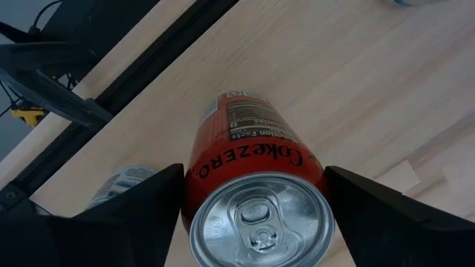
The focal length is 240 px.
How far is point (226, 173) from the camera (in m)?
0.085
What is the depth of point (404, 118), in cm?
20.8
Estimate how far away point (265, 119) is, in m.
0.118
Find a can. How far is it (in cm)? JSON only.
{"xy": [257, 219], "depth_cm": 8.9}
